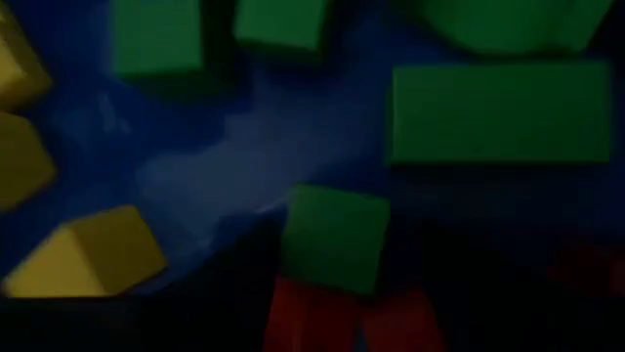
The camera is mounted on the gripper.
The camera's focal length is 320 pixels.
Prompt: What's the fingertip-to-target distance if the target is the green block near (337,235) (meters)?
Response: 0.006

